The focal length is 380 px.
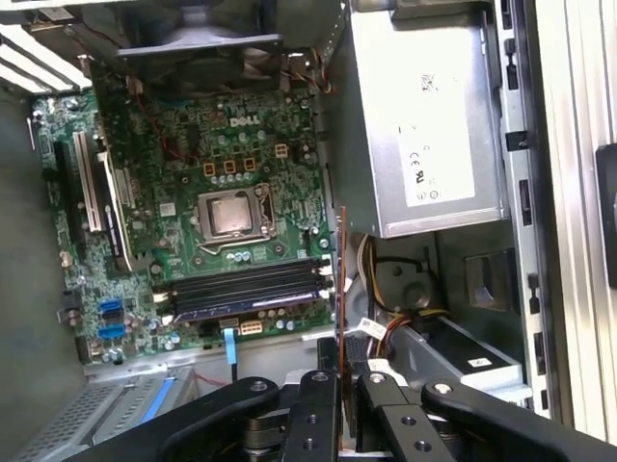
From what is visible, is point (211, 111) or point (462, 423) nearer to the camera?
point (462, 423)

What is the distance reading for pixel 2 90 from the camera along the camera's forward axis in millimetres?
300

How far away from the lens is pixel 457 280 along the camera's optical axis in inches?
13.61

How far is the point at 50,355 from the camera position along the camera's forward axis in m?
0.310

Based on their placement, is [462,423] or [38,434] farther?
[38,434]

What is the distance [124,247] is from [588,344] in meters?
0.310

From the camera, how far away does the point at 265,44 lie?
0.701 feet

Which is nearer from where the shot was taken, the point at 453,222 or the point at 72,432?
the point at 453,222

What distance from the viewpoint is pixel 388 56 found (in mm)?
216

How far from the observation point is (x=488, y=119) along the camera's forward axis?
0.225 metres

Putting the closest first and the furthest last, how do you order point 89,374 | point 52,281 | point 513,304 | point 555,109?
point 555,109
point 513,304
point 52,281
point 89,374

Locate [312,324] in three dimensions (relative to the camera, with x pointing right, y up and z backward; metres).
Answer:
(0.004, -0.087, -0.369)

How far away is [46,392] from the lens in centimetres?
29.8

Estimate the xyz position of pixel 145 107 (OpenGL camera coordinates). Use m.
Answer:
(-0.147, 0.115, -0.340)

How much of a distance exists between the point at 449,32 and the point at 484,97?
0.043 meters

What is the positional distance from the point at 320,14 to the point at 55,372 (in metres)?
0.343

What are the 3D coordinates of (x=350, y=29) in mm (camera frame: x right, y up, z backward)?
(24, 118, -216)

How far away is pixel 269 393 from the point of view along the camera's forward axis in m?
0.105

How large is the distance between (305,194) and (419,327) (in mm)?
156

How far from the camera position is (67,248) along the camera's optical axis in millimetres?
340

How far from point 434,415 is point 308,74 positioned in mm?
284

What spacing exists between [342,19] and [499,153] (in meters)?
0.124

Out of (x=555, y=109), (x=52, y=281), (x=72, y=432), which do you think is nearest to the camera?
(x=555, y=109)
